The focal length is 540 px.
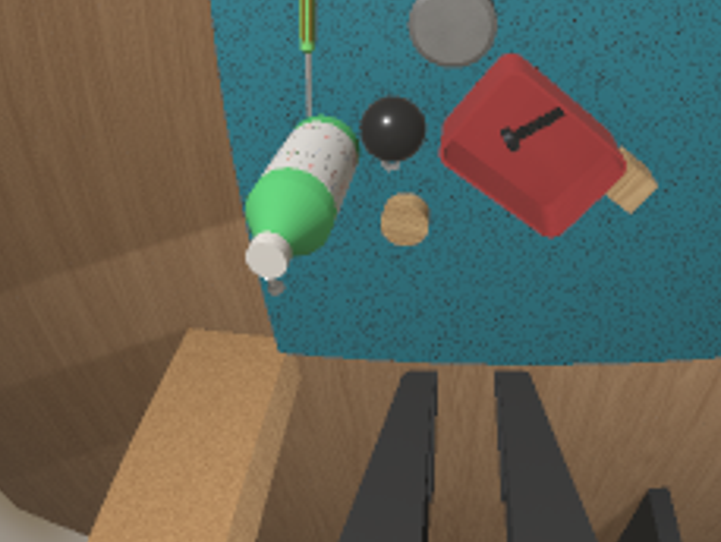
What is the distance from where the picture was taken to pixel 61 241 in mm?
1985

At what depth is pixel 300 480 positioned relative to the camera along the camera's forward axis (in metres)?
2.759

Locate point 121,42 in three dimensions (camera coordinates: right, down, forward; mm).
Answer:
(-749, -644, 1422)

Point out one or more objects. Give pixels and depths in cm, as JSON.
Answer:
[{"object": "bolt", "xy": [530, 127], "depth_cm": 42.9}, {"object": "ball", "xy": [391, 130], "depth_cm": 41.7}, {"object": "screwdriver", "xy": [306, 23], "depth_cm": 41.5}, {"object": "bottle", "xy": [300, 193], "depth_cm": 38.4}, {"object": "can", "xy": [454, 17], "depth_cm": 28.1}]

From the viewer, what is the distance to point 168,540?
4.604 feet

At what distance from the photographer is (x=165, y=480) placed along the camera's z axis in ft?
5.147

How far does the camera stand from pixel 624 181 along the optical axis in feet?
1.389

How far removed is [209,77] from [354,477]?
6.645 feet

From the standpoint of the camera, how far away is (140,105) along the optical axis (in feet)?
5.060

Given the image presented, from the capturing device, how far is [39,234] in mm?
1996

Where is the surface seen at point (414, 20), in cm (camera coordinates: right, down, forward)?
(2.7, -14.4, 28.7)

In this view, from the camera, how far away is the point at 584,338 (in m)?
0.595

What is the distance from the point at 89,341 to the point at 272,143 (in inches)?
89.15
